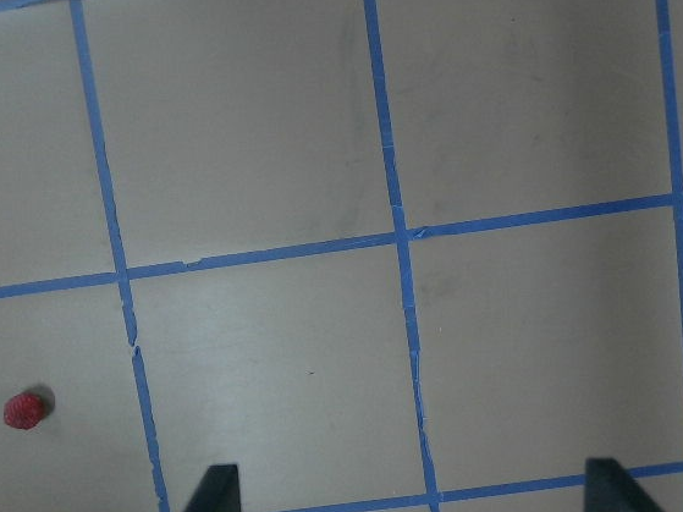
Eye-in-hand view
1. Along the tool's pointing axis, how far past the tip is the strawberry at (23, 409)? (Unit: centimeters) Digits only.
30.9
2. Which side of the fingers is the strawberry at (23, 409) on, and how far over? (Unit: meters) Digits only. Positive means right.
-0.306
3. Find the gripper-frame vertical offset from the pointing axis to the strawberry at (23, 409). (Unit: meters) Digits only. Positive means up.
-0.093
